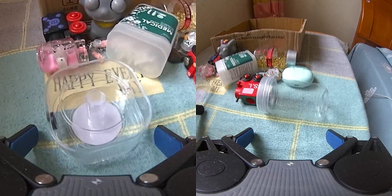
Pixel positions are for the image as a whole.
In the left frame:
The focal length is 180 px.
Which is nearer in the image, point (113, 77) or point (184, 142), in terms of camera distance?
point (184, 142)

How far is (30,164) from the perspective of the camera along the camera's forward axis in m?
0.07

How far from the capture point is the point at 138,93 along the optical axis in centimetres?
17.6

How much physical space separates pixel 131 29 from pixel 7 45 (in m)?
0.16

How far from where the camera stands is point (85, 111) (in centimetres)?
16.4

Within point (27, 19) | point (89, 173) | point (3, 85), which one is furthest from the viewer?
point (27, 19)

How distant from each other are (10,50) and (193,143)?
222mm

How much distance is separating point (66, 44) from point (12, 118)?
0.298ft

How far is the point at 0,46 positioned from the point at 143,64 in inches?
7.26

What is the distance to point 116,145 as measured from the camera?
0.15 meters

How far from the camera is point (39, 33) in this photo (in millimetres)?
223

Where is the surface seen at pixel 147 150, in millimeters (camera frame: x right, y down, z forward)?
(42, 45, 145)

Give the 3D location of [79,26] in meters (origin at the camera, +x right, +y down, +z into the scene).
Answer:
(-0.020, -0.079, 0.186)

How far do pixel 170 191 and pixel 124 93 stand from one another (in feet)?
0.42

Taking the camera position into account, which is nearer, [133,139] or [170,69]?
[133,139]

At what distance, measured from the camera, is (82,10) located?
0.686ft

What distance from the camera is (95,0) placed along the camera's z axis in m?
0.17

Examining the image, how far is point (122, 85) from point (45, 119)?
82 mm

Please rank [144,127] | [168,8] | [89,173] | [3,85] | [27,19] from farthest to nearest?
[27,19]
[168,8]
[3,85]
[144,127]
[89,173]

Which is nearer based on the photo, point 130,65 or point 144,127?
point 144,127

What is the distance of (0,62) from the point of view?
0.635 ft

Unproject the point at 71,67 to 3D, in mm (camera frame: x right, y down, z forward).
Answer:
(-27, -31, 177)

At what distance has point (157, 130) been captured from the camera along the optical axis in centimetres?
13.2
